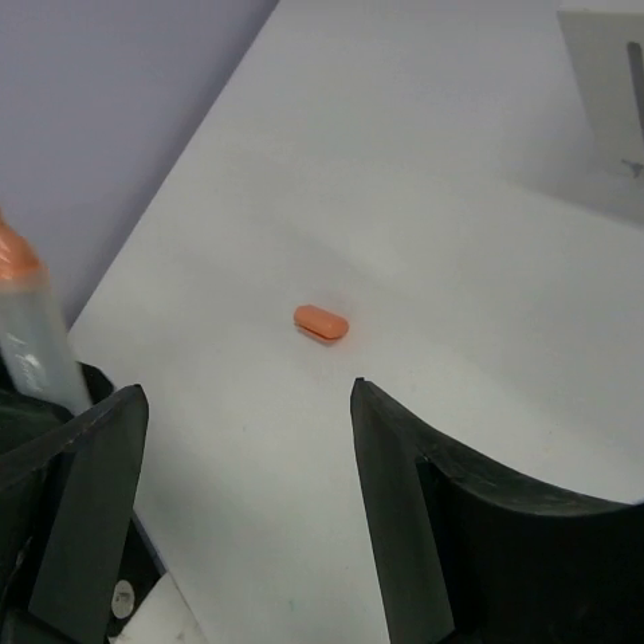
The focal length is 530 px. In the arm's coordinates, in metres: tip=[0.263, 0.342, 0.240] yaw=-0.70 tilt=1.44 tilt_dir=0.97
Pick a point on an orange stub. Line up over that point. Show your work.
Orange stub: pixel (313, 321)
Spot straight below the gripper: (500, 510)
Gap right in the picture ~ -0.099 m
Gap up in the picture ~ 0.150 m
Picture right, in the arm's axes = (cos(yaw), sin(yaw)) = (cos(-0.70), sin(-0.70)) = (0.765, -0.644)
Picture up, in the arm's axes = (-sin(yaw), cos(yaw)) = (0.644, 0.765)
Move = gap right * picture right + gap up * picture up = -0.099 * (0.765, -0.644) + 0.150 * (0.644, 0.765) = (0.021, 0.179) m
Target = tip + move = (0.263, 0.342) + (0.021, 0.179) = (0.284, 0.521) m
Length of the move = sqrt(0.021**2 + 0.179**2) = 0.180 m
Lined up already (within 0.02 m)? 0.180 >= 0.02, so no
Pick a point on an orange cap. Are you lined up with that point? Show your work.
Orange cap: pixel (3, 255)
Spot straight below the gripper: (500, 510)
Gap right in the picture ~ -0.050 m
Gap up in the picture ~ 0.041 m
Picture right, in the arm's axes = (cos(yaw), sin(yaw)) = (cos(-0.70), sin(-0.70)) = (0.765, -0.644)
Picture up, in the arm's axes = (-sin(yaw), cos(yaw)) = (0.644, 0.765)
Move = gap right * picture right + gap up * picture up = -0.050 * (0.765, -0.644) + 0.041 * (0.644, 0.765) = (-0.012, 0.064) m
Target = tip + move = (0.263, 0.342) + (-0.012, 0.064) = (0.251, 0.406) m
Length of the move = sqrt((-0.012)**2 + 0.064**2) = 0.065 m
Lined up (within 0.02 m)? 0.065 >= 0.02, so no
